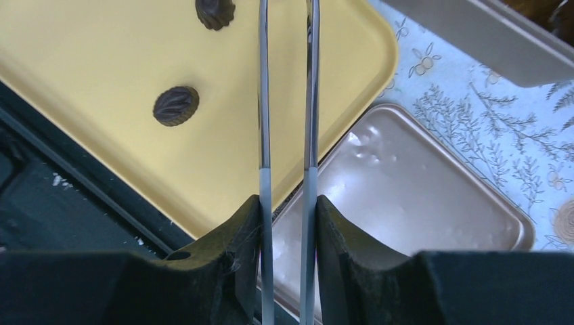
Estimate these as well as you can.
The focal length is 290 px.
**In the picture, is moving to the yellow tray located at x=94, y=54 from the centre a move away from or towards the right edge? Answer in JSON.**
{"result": "away from"}

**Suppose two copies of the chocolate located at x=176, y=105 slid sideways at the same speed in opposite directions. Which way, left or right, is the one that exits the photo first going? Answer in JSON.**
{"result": "left"}

